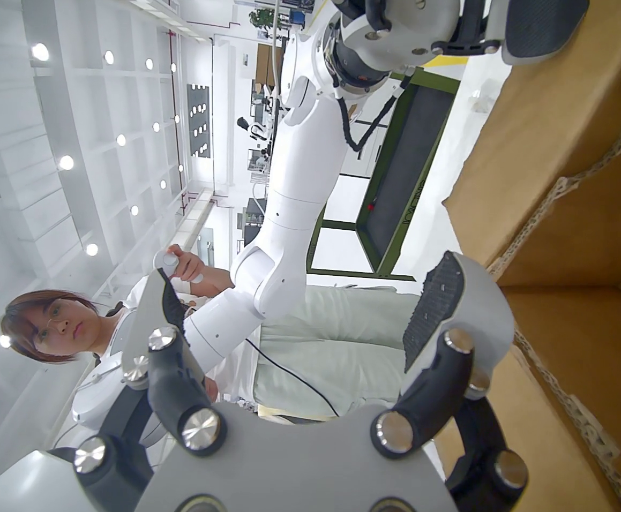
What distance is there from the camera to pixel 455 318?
77mm

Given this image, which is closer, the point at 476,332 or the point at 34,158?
the point at 476,332

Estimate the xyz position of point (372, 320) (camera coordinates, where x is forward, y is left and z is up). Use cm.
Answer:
(73.2, -17.1, -18.4)

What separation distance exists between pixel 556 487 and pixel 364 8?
0.29 m

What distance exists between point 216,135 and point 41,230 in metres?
4.01

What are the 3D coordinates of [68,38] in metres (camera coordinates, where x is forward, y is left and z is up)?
(3.457, 3.809, 3.420)

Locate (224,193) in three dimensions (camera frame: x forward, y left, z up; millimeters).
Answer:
(6774, 2371, 1677)

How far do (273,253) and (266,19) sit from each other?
6323mm

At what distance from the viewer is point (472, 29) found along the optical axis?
15.1 centimetres

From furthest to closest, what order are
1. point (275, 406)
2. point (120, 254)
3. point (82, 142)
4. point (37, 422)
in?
point (120, 254) > point (82, 142) > point (37, 422) > point (275, 406)

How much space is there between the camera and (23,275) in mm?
3779

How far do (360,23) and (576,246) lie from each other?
199 mm

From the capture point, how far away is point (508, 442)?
14.6cm

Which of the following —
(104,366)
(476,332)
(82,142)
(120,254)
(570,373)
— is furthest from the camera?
(120,254)

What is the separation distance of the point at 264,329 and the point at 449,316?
25.67 inches

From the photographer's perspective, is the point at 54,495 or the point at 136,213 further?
the point at 136,213

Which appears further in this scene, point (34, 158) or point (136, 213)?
point (136, 213)

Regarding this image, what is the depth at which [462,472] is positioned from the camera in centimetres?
6.6

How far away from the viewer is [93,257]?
487.7cm

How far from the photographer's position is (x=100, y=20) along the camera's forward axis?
3.93 metres

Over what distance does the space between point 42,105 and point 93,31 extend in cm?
156.2

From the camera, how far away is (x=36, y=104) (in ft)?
11.36

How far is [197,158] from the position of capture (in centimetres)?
661.7
